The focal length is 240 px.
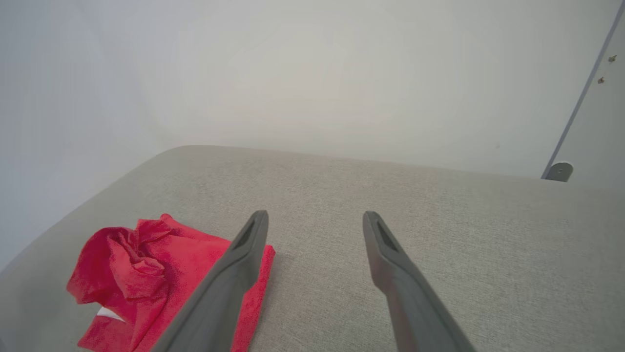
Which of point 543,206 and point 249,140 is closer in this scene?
point 543,206

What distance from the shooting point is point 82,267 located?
218 mm

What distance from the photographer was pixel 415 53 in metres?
0.470

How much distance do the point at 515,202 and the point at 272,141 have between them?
1.967 feet

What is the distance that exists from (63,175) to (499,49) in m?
1.279

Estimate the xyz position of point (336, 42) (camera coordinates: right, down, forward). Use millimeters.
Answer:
(52, -281, 515)

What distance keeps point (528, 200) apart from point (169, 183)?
616mm

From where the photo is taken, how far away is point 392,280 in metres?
0.076

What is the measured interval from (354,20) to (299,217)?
1.301 ft

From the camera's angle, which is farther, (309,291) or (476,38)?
(476,38)

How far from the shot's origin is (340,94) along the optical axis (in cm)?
58.0

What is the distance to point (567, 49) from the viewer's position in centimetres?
37.0

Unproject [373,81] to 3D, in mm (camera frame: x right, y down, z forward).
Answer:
(137, -206, 534)

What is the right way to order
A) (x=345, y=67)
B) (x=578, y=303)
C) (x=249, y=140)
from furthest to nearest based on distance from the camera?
(x=249, y=140) → (x=345, y=67) → (x=578, y=303)

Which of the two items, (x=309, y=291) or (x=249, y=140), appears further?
(x=249, y=140)

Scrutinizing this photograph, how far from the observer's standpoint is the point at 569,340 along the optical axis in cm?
18.9

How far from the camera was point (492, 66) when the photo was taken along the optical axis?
1.409ft

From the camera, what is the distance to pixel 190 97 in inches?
30.42

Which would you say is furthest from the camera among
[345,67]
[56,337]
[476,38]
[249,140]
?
[249,140]

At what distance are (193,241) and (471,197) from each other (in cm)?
36.7

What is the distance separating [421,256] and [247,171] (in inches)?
13.31

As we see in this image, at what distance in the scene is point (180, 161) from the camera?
58.9 centimetres

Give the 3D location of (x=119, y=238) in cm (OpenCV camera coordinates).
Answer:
(-19.5, 6.5, 24.1)
